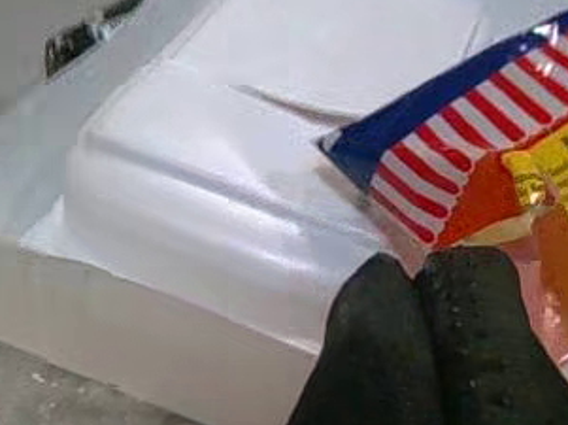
[INFO] 3D dist pixel x=346, y=380 to pixel x=314, y=265: 4.9cm
[INFO] camera-to-pixel x=206, y=157 distance: 12.7cm
[INFO] pixel x=346, y=380 depth value: 6.7cm
